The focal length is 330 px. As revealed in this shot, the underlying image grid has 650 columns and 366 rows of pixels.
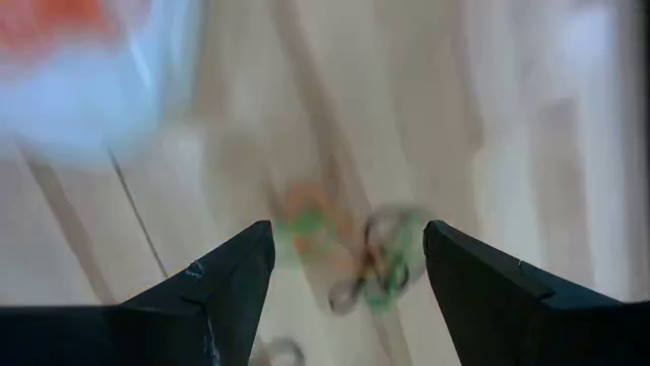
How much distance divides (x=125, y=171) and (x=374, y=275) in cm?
17.6

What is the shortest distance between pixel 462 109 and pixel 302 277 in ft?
0.517

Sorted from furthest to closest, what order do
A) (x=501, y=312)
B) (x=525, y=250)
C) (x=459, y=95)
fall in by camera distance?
(x=525, y=250), (x=459, y=95), (x=501, y=312)

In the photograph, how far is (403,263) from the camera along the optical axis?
9.40 inches

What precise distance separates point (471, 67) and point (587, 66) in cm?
8.8

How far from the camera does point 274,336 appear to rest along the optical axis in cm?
23.5

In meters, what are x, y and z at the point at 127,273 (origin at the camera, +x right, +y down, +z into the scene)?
(-0.125, 0.059, 0.211)

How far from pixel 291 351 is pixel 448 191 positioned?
0.161 metres

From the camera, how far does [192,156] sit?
0.202m

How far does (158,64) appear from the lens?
0.185 meters

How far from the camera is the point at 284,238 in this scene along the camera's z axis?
0.222 meters

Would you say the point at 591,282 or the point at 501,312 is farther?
the point at 591,282

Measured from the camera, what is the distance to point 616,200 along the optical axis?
25.5cm

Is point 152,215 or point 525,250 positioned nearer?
point 152,215

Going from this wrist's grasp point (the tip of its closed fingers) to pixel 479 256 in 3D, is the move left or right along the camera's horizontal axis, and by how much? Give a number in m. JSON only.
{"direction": "right", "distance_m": 0.027}

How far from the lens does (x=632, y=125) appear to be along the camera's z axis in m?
0.243

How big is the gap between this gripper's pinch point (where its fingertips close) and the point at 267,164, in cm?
11.4

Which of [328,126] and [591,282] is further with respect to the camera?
[591,282]

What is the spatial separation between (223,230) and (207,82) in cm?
9.2

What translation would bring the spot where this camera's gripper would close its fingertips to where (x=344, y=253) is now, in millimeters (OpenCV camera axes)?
(5, 31, 121)

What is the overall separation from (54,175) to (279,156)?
0.132 meters

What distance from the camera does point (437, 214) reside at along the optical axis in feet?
0.770

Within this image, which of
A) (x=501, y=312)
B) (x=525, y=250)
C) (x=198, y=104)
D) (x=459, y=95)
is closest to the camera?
(x=501, y=312)

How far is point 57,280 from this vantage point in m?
0.205

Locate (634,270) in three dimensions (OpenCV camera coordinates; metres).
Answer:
(0.259, 0.074, 0.272)

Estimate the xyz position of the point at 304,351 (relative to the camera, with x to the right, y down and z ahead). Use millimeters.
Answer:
(-13, 124, 242)

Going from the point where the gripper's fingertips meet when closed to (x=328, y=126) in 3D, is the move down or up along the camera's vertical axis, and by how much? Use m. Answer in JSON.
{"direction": "up", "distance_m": 0.053}
